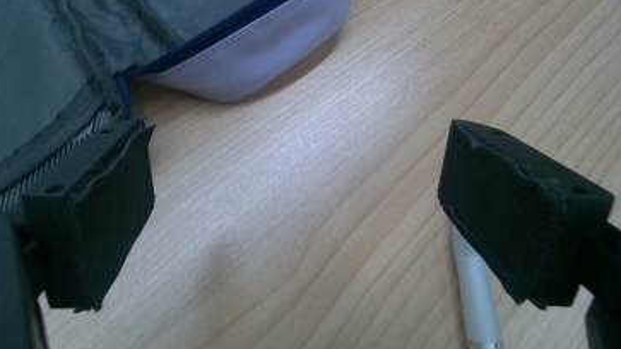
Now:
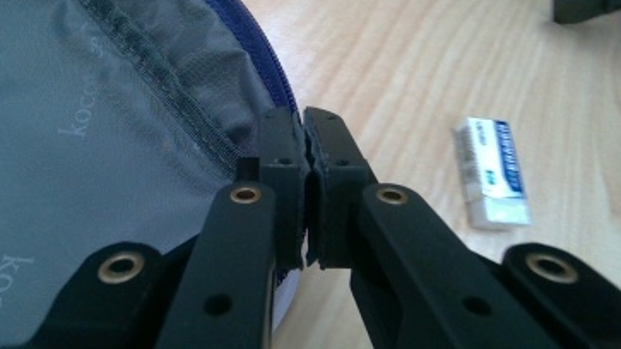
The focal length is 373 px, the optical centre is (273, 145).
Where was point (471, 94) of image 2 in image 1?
out of view
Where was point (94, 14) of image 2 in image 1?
out of view
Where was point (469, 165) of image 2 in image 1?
out of view
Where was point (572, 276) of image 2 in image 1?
on the gripper
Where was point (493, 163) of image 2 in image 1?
out of view
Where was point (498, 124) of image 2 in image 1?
out of view
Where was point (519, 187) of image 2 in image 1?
out of view
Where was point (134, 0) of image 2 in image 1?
out of view
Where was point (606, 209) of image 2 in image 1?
out of view
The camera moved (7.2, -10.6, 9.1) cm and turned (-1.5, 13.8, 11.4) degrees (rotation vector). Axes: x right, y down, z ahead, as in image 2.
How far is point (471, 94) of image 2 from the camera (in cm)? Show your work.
In image 1: out of view, so can't triangulate
Depth by eye ≈ 17.1 cm
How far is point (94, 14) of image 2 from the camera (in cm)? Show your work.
In image 1: out of view, so can't triangulate
Depth by eye ≈ 15.5 cm
